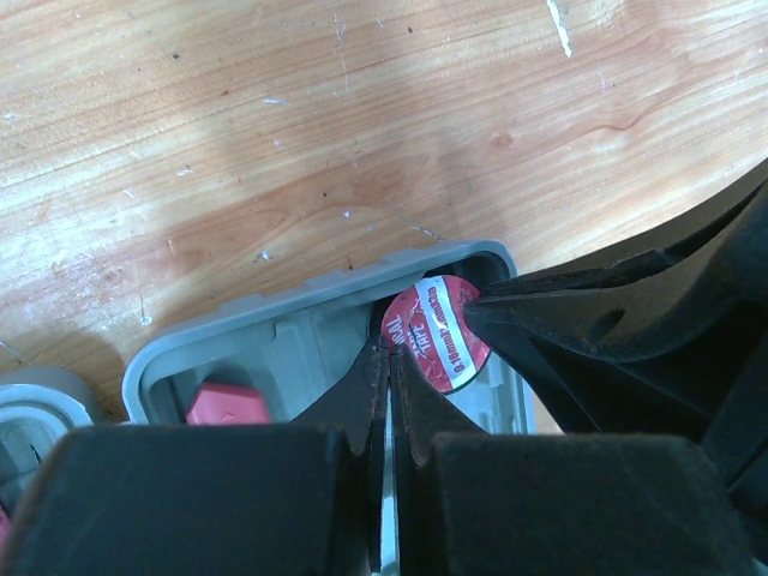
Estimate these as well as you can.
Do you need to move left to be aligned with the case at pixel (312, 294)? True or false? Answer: True.
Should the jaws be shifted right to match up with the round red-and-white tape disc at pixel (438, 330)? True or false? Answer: True.
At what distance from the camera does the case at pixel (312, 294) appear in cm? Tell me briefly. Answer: The case at pixel (312, 294) appears at a camera distance of 13.5 cm.
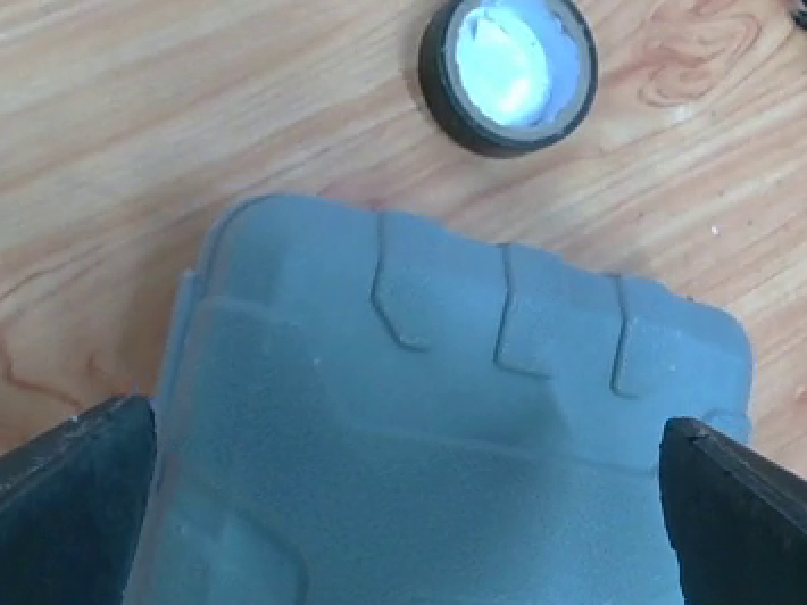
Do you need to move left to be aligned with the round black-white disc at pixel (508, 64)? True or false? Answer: False.
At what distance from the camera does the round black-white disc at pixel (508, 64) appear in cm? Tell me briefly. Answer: The round black-white disc at pixel (508, 64) appears at a camera distance of 20.8 cm.
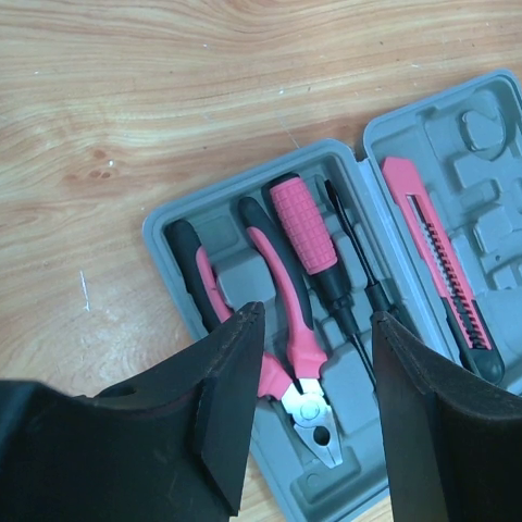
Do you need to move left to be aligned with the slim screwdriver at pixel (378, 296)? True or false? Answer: False.
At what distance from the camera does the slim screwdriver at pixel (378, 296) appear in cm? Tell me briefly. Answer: The slim screwdriver at pixel (378, 296) appears at a camera distance of 25.2 cm.
